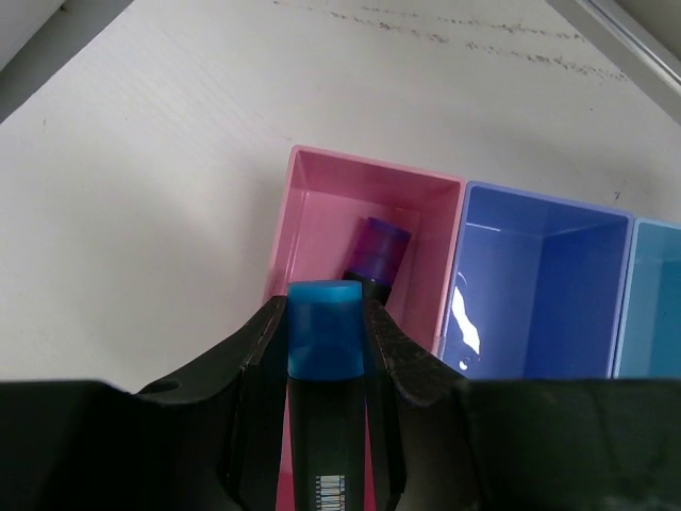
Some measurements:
Question: From the camera, how far is pixel (x=368, y=64), in cm?
Answer: around 25.2 cm

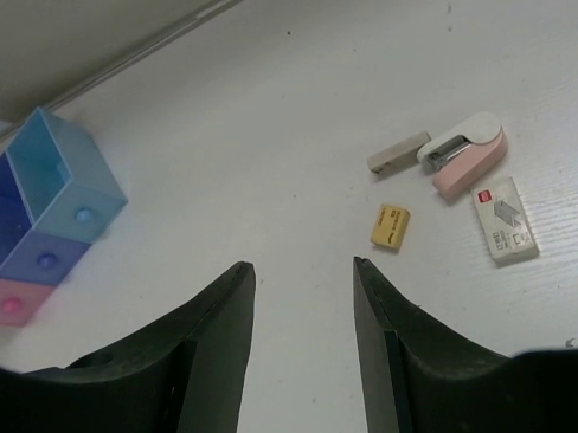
Question: From the camera, how far is pixel (x=554, y=308), in cm?
Answer: around 29.7 cm

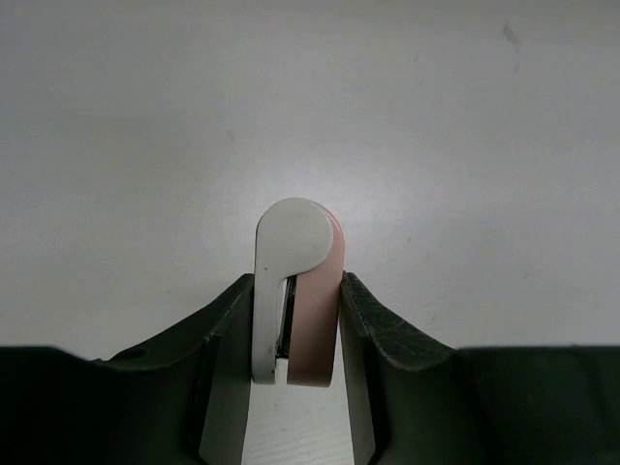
Question: From the camera, how far is pixel (x=183, y=276), in cm?
Answer: around 24.4 cm

